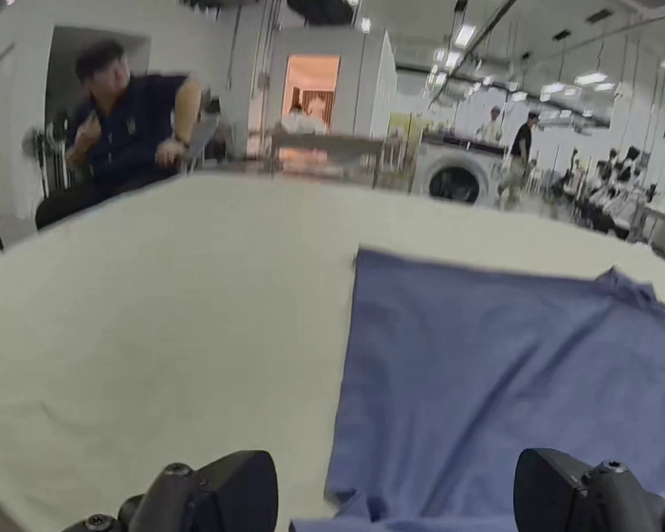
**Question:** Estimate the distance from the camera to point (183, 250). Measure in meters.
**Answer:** 0.519

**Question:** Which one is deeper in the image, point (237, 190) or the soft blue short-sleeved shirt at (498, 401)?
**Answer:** point (237, 190)

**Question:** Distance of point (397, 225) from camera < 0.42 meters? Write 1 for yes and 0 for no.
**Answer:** 0

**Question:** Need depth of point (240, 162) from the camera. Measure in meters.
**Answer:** 6.077

